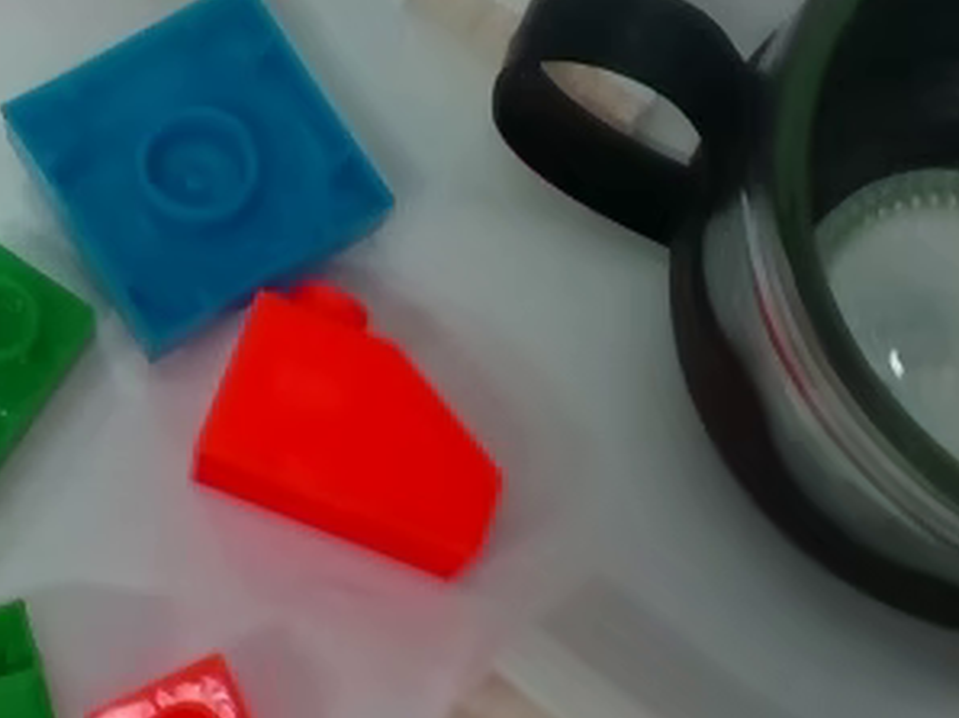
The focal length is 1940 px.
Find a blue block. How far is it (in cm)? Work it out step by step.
Pixel: (201, 172)
Edge pixels: (74, 240), (317, 89)
Apparent span = √((317 − 74)² + (240 − 89)²) = 286 px
Real span ≈ 3.3 cm
Depth = focal length × real span / apparent span = 1940 × 3.3 / 286 = 22.4 cm
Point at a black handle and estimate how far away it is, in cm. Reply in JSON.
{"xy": [635, 30], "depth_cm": 19.6}
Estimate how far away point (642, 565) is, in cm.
21.4
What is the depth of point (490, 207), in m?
0.225
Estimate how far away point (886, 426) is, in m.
0.175
